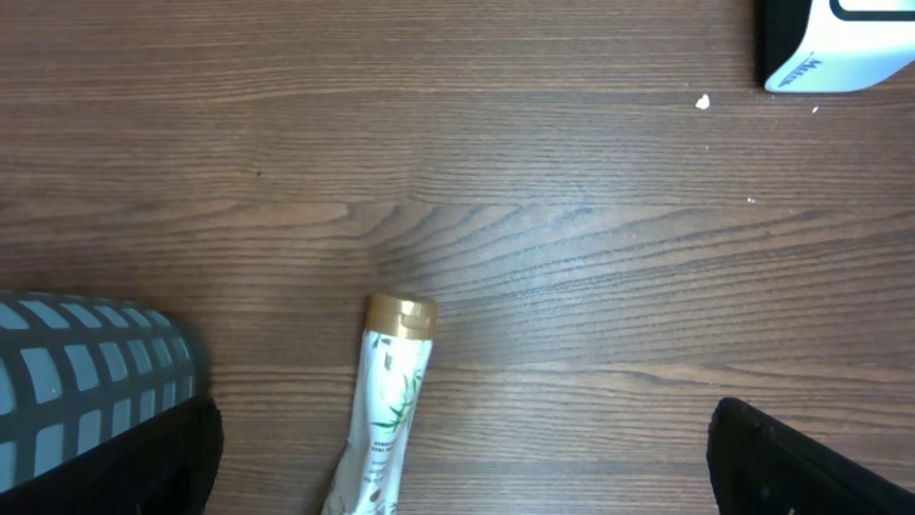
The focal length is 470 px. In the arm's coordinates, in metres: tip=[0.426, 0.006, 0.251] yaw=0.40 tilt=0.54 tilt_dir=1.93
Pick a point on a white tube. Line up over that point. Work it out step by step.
White tube: at (395, 352)
Going straight down, the gripper lands at: (450, 332)
Gap right in the image ~ -0.036 m
Gap up in the image ~ -0.010 m
Image right, in the arm's axes = (cos(yaw), sin(yaw)) = (cos(0.40), sin(0.40)) = (0.921, 0.389)
Image up, in the arm's axes = (-sin(yaw), cos(yaw)) = (-0.389, 0.921)
Move = gap right * image right + gap up * image up = -0.036 * (0.921, 0.389) + (-0.010) * (-0.389, 0.921) = (-0.029, -0.023) m
Goal = tip + move = (0.426, 0.006) + (-0.029, -0.023) = (0.397, -0.017) m
Length of the move = sqrt((-0.029)**2 + (-0.023)**2) = 0.037 m
Lined up before the move (within 0.02 m)? 0.037 >= 0.02, so no
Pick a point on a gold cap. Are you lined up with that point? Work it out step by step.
Gold cap: at (402, 316)
Going straight down, the gripper lands at: (450, 332)
Gap right in the image ~ -0.032 m
Gap up in the image ~ 0.012 m
Image right, in the arm's axes = (cos(yaw), sin(yaw)) = (cos(0.40), sin(0.40)) = (0.921, 0.389)
Image up, in the arm's axes = (-sin(yaw), cos(yaw)) = (-0.389, 0.921)
Move = gap right * image right + gap up * image up = -0.032 * (0.921, 0.389) + 0.012 * (-0.389, 0.921) = (-0.034, -0.001) m
Goal = tip + move = (0.426, 0.006) + (-0.034, -0.001) = (0.392, 0.005) m
Length of the move = sqrt((-0.034)**2 + (-0.001)**2) = 0.034 m
Lined up (within 0.02 m)? 0.034 >= 0.02, so no
